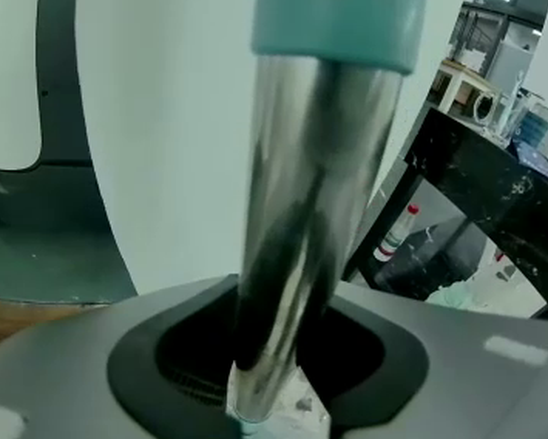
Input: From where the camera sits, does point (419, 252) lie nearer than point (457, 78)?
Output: yes
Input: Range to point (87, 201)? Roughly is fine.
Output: 20 inches
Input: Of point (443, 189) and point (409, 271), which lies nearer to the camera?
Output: point (443, 189)
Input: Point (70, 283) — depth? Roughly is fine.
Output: 20 inches
